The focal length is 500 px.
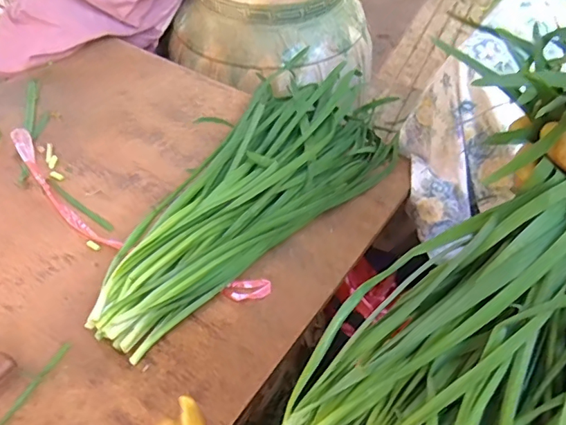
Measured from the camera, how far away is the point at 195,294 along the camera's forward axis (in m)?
0.439

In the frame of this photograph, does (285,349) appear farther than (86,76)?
No

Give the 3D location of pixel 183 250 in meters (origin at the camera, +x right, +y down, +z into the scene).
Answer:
(-0.090, 0.035, 0.451)

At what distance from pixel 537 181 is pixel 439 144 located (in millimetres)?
235

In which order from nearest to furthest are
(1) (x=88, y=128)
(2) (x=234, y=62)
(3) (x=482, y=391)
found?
(3) (x=482, y=391)
(1) (x=88, y=128)
(2) (x=234, y=62)

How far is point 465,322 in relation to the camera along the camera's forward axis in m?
0.266

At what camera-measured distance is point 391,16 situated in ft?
5.839

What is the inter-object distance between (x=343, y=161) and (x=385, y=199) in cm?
6.7

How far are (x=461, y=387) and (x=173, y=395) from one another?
0.769 ft

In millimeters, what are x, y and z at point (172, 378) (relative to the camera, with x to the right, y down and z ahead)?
(-89, 134, 401)

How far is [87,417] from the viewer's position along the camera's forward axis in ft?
1.256

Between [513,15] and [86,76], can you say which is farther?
[86,76]

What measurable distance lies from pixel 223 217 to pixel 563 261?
294 millimetres

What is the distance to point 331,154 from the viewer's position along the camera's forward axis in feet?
1.868

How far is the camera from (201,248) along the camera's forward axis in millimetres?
452

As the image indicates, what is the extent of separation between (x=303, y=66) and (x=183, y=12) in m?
0.242

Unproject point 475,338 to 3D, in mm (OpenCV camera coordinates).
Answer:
(103, 68, 267)

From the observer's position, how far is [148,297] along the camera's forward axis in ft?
1.358

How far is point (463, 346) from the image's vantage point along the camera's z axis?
0.875ft

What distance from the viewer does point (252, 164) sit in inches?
20.78

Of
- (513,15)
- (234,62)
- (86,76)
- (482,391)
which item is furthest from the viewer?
(234,62)

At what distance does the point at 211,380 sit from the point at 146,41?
63.9 centimetres
